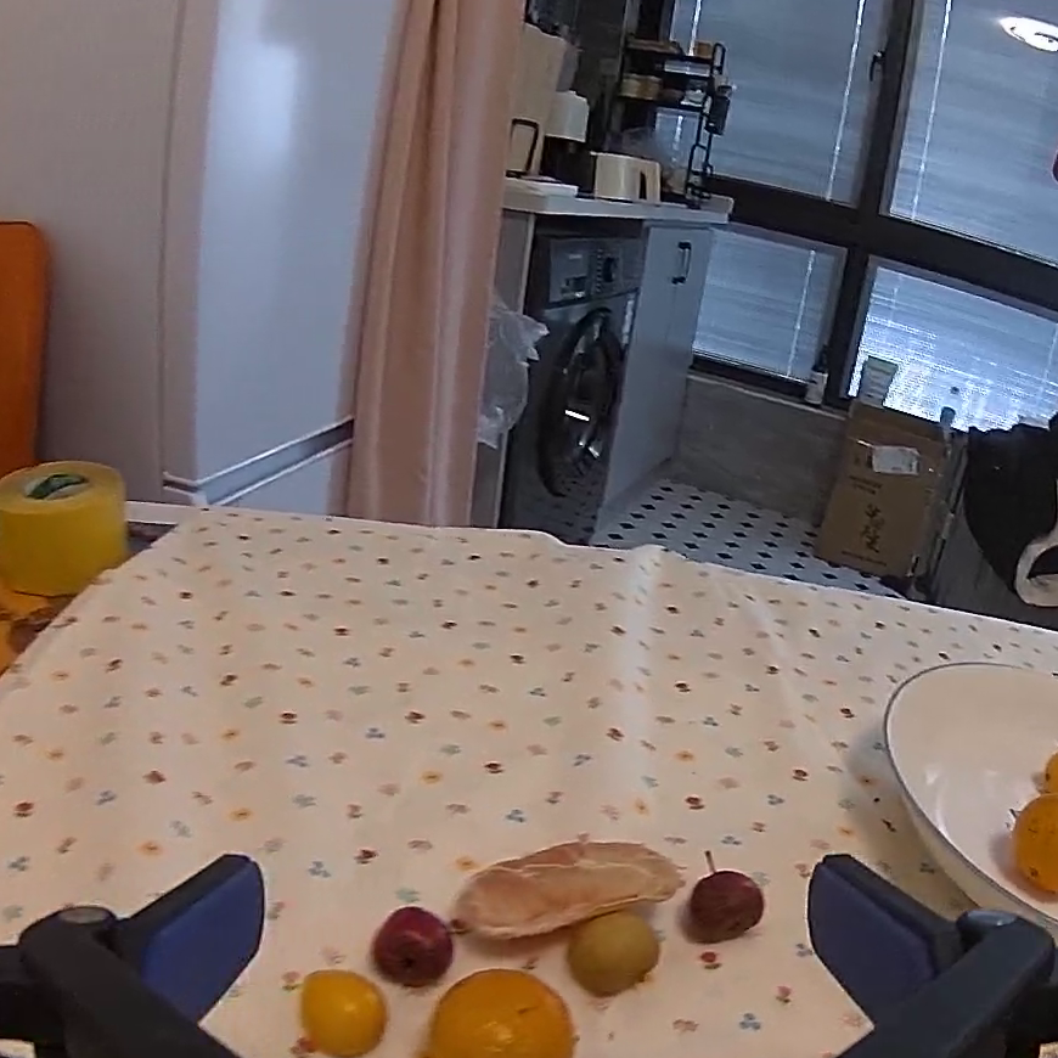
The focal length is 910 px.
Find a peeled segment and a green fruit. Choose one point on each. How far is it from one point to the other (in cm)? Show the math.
Peeled segment: at (569, 904), depth ≈ 27.8 cm
Green fruit: at (614, 952), depth ≈ 27.1 cm
Gap in the image plane ≈ 2.0 cm
Depth gap = 27.8 - 27.1 = 0.7 cm
Straight-line distance = √(gap in the image plane² + depth gap²) = √(2.0² + 0.7²) = 2.1 cm
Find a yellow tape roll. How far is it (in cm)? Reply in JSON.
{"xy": [55, 527], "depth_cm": 42.7}
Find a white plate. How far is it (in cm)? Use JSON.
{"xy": [940, 739], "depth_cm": 39.8}
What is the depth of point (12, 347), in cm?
82.7
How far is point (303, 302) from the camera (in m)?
1.032
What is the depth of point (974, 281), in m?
2.359
